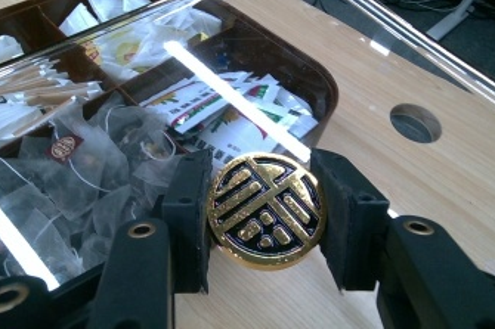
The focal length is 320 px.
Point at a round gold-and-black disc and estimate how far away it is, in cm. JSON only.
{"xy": [266, 213], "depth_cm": 8.7}
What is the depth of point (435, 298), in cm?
5.0
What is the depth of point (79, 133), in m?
0.21
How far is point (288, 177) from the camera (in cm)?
9.1
